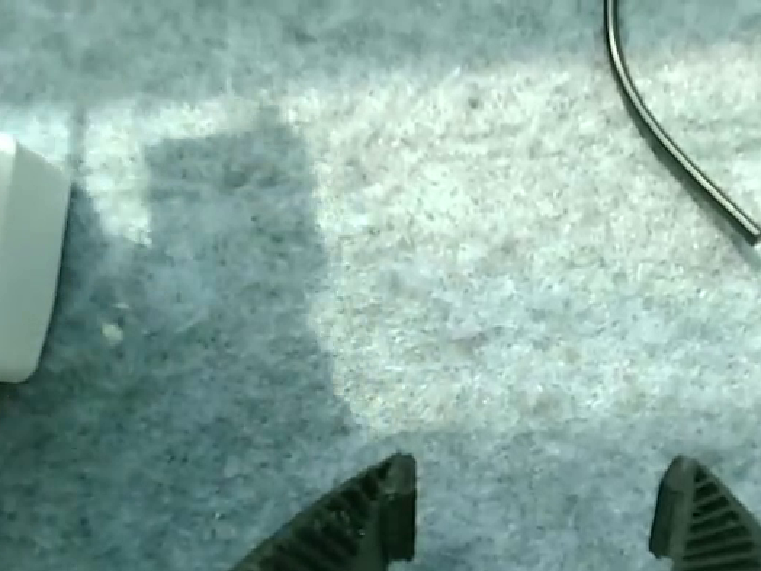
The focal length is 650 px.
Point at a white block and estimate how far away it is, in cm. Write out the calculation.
Position in the image: (15, 276)
Edge pixels: (27, 148), (27, 378)
Span in the image = 378 - 148 = 230 px
Real span ≈ 4.9 cm
Depth = focal length * real span / span in the image = 650 * 4.9 / 230 = 13.8 cm
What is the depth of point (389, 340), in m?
0.142
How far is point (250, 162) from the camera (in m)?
0.149
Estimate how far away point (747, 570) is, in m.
0.102
